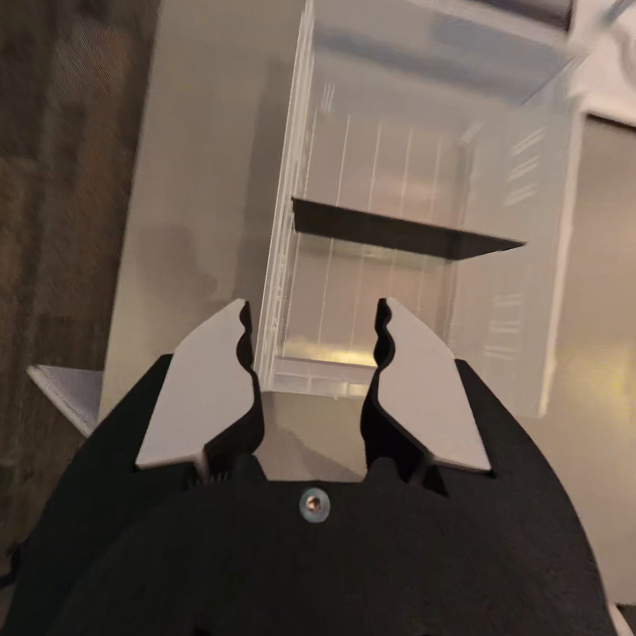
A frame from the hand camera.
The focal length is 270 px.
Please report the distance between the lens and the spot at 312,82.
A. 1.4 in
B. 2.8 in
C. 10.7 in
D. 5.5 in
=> C. 10.7 in
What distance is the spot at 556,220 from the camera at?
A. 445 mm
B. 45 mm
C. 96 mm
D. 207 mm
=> D. 207 mm
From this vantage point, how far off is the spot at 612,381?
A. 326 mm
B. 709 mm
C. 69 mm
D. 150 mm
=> A. 326 mm
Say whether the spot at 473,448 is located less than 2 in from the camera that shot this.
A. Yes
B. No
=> B. No
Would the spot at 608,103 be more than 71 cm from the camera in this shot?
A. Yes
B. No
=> B. No
